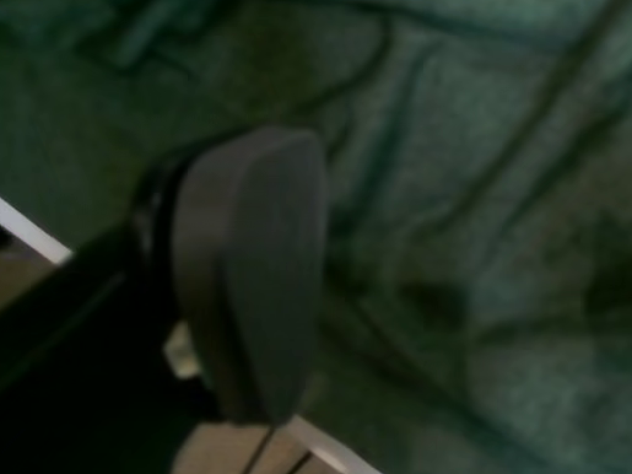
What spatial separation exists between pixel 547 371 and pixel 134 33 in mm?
161

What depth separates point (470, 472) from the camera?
198 millimetres

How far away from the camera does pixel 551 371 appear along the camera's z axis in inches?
6.87

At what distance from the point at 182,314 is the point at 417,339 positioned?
0.389 ft

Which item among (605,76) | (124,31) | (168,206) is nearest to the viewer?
(168,206)

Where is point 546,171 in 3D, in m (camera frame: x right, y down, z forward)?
(0.061, -0.018, 0.173)

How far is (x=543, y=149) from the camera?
172 millimetres

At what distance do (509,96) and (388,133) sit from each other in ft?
0.119

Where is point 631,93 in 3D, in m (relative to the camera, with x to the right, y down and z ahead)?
(0.082, -0.038, 0.163)

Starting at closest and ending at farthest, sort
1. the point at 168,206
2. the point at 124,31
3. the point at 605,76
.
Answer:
the point at 168,206, the point at 605,76, the point at 124,31

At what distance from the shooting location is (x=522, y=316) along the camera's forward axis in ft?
0.584

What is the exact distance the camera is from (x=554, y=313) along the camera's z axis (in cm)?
17.4

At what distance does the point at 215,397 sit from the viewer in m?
0.093

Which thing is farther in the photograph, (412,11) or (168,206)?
(412,11)

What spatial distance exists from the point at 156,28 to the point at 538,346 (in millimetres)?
150

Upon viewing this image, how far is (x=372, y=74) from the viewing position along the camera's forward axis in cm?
19.3

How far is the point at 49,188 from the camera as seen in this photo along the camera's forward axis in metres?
0.254

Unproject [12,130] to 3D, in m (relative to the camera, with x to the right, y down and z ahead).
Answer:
(-0.096, -0.035, 0.260)

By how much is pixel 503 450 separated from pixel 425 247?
0.065 metres

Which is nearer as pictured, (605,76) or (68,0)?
(605,76)

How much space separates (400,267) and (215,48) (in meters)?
0.087

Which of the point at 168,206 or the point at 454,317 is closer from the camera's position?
the point at 168,206

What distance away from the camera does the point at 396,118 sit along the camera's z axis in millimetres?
191
